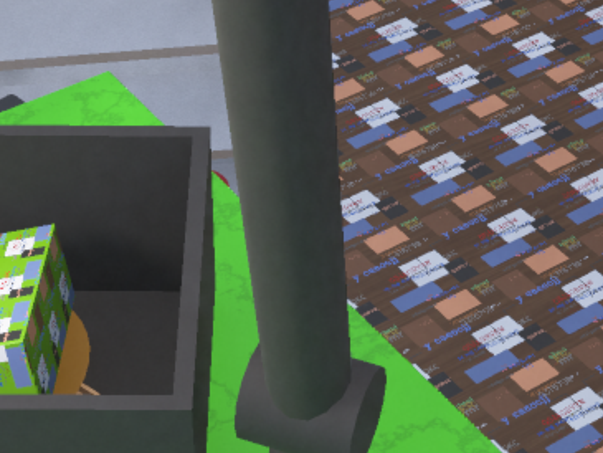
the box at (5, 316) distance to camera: 3.8 feet
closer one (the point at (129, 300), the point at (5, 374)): the point at (5, 374)
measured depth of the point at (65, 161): 4.3 feet
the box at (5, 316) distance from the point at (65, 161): 0.6 feet
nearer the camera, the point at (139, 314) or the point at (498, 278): the point at (139, 314)
